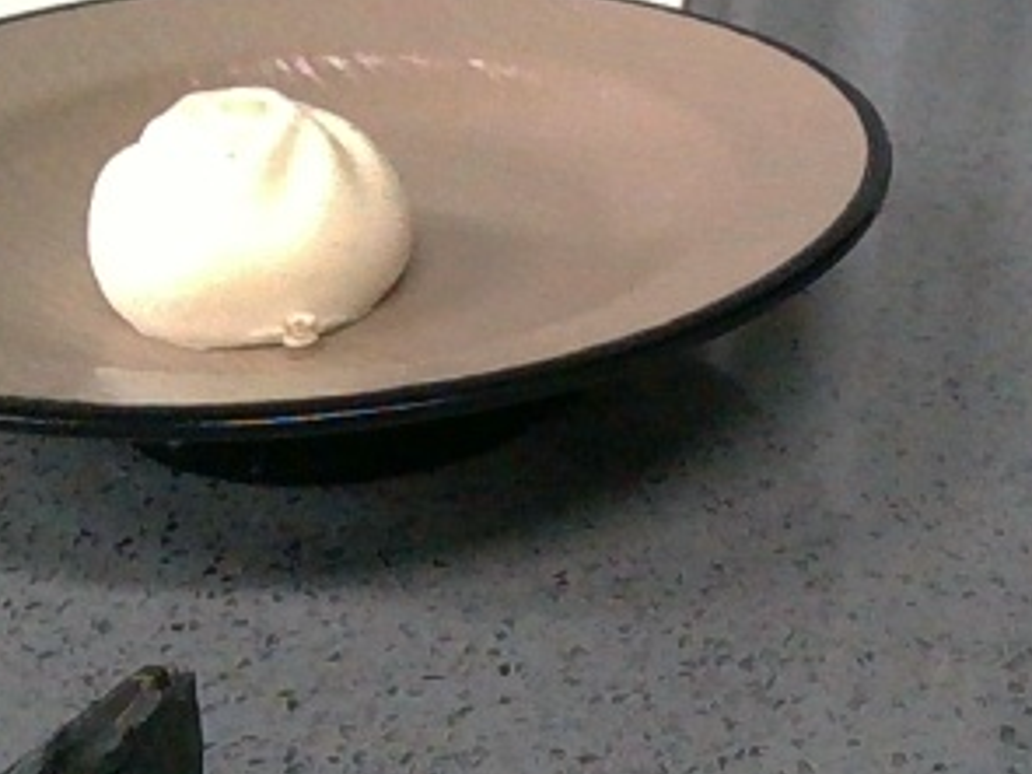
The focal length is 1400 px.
Side to side, the width of the off-white bun is about 2.2 in.
